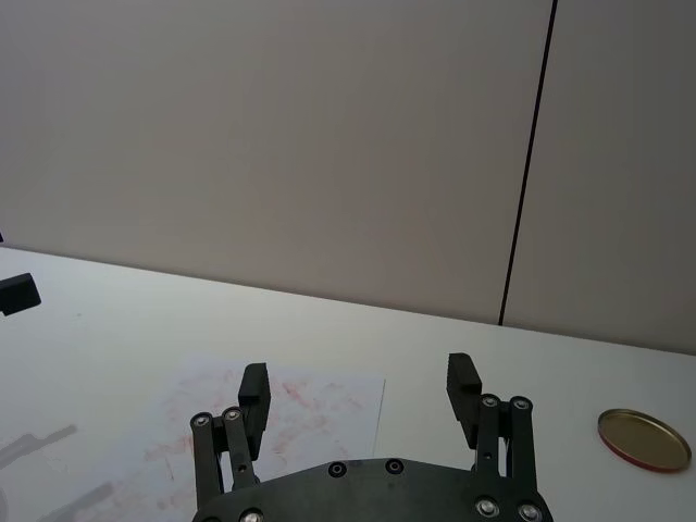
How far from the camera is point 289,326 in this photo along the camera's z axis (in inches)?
20.43

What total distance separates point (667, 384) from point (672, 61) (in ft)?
1.03

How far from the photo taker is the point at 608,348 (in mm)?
489

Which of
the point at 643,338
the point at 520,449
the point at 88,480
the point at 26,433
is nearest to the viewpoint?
the point at 520,449

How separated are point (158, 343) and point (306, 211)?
0.766 feet

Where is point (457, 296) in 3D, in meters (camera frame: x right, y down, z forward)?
(0.139, 0.044, 0.538)

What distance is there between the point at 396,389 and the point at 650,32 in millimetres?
407

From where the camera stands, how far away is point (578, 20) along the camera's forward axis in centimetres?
39.9

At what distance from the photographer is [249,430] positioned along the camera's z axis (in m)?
0.14

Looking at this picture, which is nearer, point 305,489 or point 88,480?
point 305,489

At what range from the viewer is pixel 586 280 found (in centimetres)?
48.7

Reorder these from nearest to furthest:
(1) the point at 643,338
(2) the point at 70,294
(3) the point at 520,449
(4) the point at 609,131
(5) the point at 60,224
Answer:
(3) the point at 520,449, (4) the point at 609,131, (1) the point at 643,338, (2) the point at 70,294, (5) the point at 60,224

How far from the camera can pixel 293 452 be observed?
1.127 ft

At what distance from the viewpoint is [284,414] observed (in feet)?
1.25

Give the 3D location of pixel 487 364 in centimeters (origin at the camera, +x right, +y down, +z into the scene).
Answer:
(15.1, 11.1, 45.6)

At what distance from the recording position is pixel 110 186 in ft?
2.02

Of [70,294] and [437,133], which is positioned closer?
[437,133]

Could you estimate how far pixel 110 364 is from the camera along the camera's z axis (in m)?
0.44

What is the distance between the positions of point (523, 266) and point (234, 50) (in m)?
0.42

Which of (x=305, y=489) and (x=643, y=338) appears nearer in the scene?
(x=305, y=489)

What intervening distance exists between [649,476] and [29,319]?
0.65 meters

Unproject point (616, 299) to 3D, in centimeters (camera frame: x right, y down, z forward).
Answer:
(30.9, 4.4, 48.7)

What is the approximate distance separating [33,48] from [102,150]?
0.493ft
